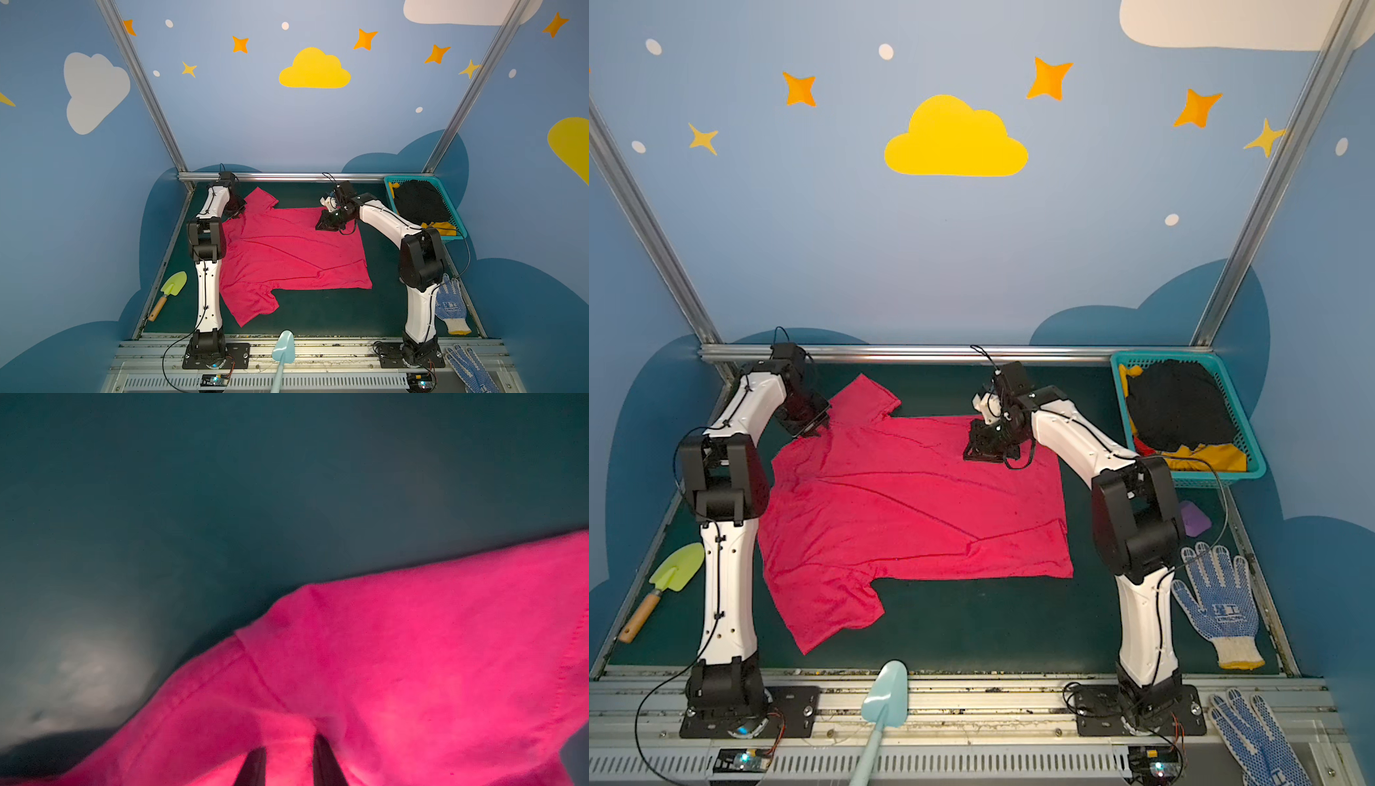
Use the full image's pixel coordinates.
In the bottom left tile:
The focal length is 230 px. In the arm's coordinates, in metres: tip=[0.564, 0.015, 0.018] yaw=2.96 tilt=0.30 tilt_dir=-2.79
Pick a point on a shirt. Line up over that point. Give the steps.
Shirt: pixel (430, 655)
Going straight down, the gripper lands at: (287, 733)
Offset right in the picture ≈ 0.067 m
Offset up in the picture ≈ 0.024 m
Picture right, in the arm's axes = (cos(yaw), sin(yaw)) = (cos(2.96), sin(2.96)) = (-0.984, 0.181)
Picture up, in the arm's axes = (-sin(yaw), cos(yaw)) = (-0.181, -0.984)
Move = offset right × picture right + offset up × picture up = 0.067 × (-0.984, 0.181) + 0.024 × (-0.181, -0.984) = (-0.070, -0.011) m
Goal = tip + move = (0.564, 0.015) + (-0.070, -0.011) = (0.494, 0.004) m
Distance to move = √((-0.070)² + (-0.011)²) = 0.071 m
Lined up before moving (within 0.02 m)? 0.071 ≥ 0.02, so no
